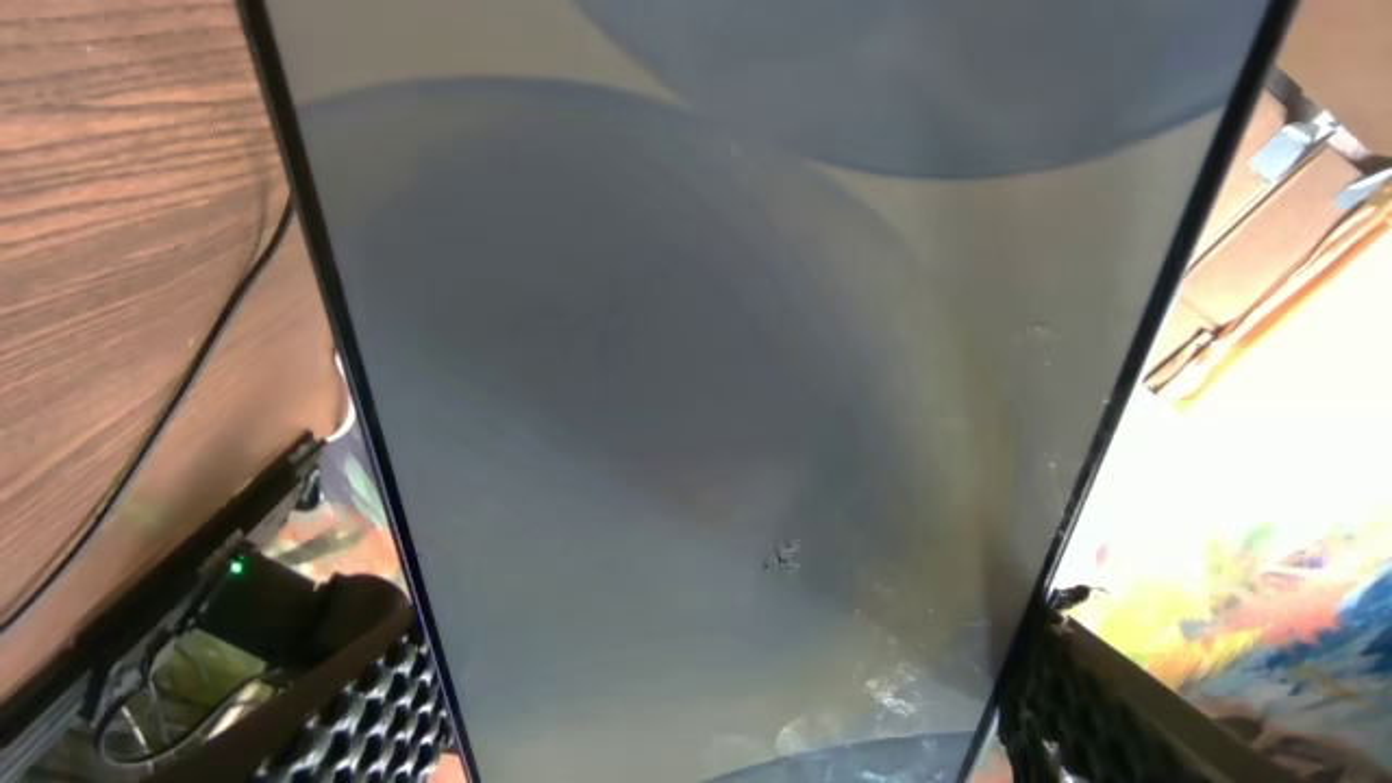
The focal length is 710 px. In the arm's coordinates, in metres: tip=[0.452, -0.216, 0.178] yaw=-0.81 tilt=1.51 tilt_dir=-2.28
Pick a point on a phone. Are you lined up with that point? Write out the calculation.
Phone: pixel (751, 246)
Where the gripper would land if it went straight down: (690, 643)
Gap right in the image ≈ 0.049 m
Gap up in the image ≈ 0.014 m
Image right, in the arm's axes = (cos(yaw), sin(yaw)) = (cos(-0.81), sin(-0.81)) = (0.689, -0.724)
Image up, in the arm's axes = (-sin(yaw), cos(yaw)) = (0.724, 0.689)
Move = gap right · image right + gap up · image up = 0.049 · (0.689, -0.724) + 0.014 · (0.724, 0.689) = (0.044, -0.026) m
Target = tip + move = (0.452, -0.216) + (0.044, -0.026) = (0.496, -0.242) m
Distance to move = √(0.044² + (-0.026)²) = 0.051 m
Lined up (within 0.02 m)? 0.051 ≥ 0.02, so no
